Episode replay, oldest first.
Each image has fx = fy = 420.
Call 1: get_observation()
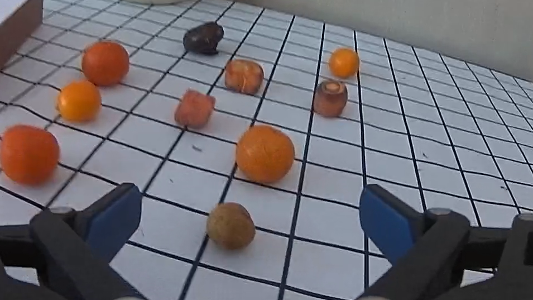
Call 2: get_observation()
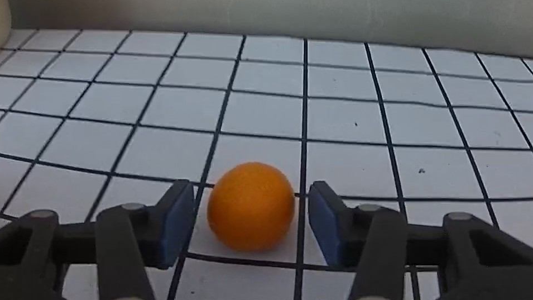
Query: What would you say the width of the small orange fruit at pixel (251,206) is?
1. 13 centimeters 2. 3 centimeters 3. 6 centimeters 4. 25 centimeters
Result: 2
